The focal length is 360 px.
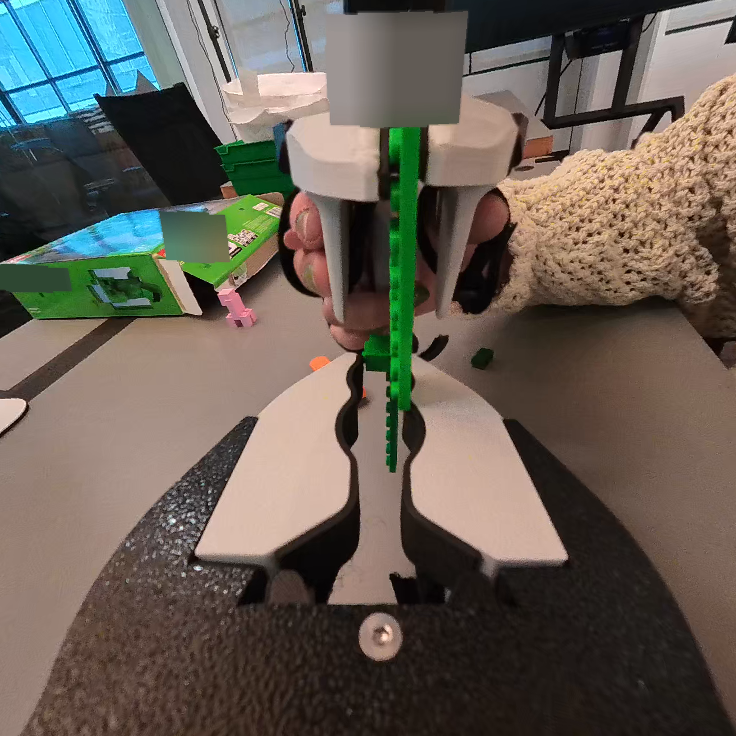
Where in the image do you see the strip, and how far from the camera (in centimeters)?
[402,278], 7.6 centimeters

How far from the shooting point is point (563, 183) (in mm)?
267

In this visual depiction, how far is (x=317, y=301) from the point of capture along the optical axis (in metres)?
0.41

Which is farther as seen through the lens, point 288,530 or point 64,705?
point 288,530

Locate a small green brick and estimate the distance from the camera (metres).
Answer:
[377, 356], 0.139 metres

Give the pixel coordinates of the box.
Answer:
(122, 274)

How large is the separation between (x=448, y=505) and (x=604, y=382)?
8.56 inches

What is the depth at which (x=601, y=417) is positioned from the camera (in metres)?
0.21

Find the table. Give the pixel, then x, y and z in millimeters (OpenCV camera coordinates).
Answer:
(600, 419), at (140, 31, 214)

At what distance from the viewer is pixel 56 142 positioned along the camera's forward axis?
319.0cm

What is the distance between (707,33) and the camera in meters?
2.76

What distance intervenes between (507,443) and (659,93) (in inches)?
169.08

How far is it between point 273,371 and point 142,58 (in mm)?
5128

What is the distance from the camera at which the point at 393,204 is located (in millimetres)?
70

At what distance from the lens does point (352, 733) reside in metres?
0.04

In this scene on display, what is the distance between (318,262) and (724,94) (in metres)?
0.31

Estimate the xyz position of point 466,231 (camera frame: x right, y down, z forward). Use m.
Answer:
(0.027, -0.038, 0.102)

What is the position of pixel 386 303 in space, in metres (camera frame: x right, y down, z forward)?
(0.008, -0.029, 0.162)

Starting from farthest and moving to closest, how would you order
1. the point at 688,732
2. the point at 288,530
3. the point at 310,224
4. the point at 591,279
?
1. the point at 591,279
2. the point at 310,224
3. the point at 288,530
4. the point at 688,732

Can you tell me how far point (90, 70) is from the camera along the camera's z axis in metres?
3.96

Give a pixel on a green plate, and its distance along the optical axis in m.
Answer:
(391, 438), 0.141 m
